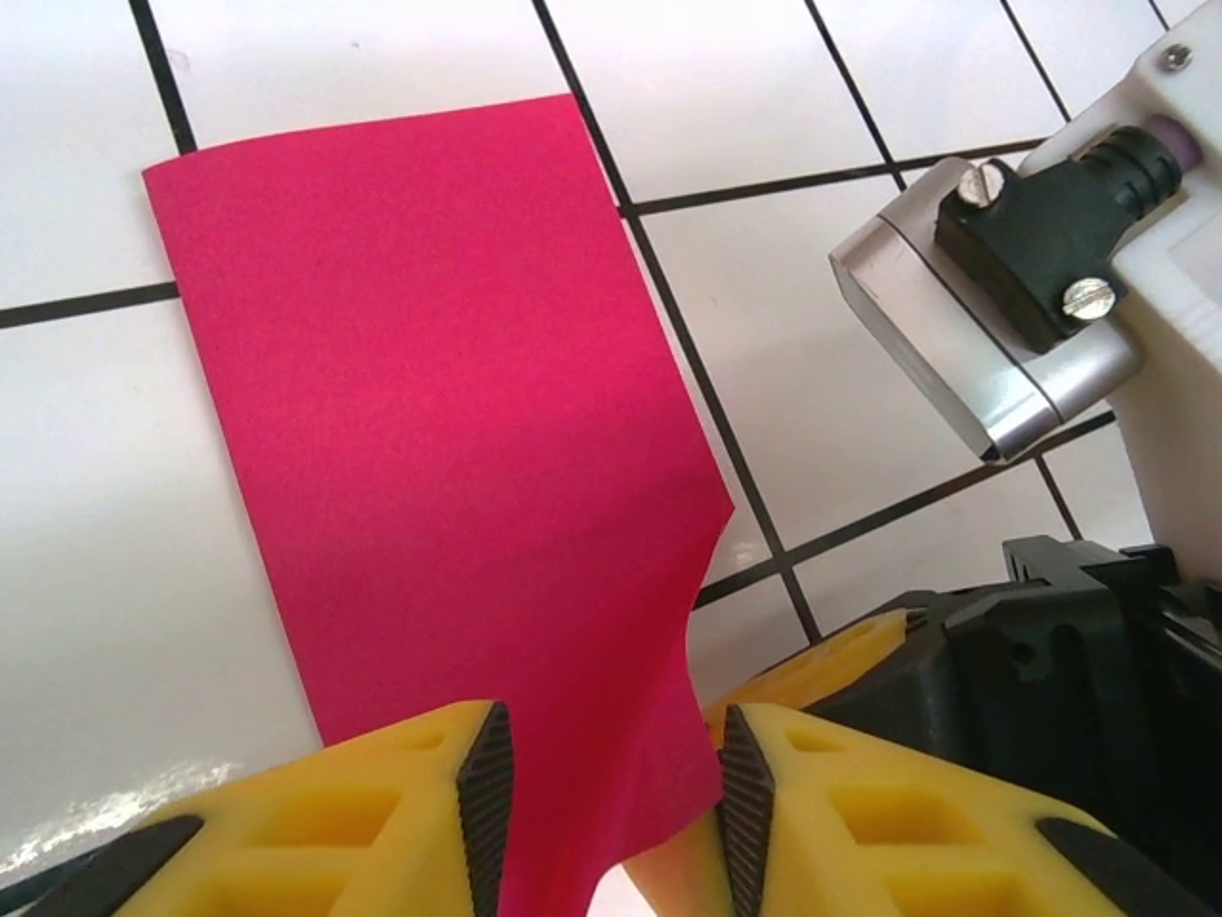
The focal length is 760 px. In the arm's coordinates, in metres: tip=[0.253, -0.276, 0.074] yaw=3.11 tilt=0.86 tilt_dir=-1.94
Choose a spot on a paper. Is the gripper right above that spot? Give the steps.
Paper: at (482, 482)
Going straight down, the gripper lands at: (497, 734)
Gap right in the image ≈ -0.007 m
Gap up in the image ≈ 0.053 m
Image right, in the arm's axes = (cos(yaw), sin(yaw)) = (cos(3.11), sin(3.11)) = (-1.000, 0.032)
Image up, in the arm's axes = (-sin(yaw), cos(yaw)) = (-0.032, -1.000)
Move = gap right × image right + gap up × image up = -0.007 × (-1.000, 0.032) + 0.053 × (-0.032, -1.000) = (0.005, -0.053) m
Target = tip + move = (0.253, -0.276) + (0.005, -0.053) = (0.258, -0.329) m
Distance to move = √(0.005² + (-0.053)²) = 0.053 m
Lined up (within 0.02 m)? 0.053 ≥ 0.02, so no
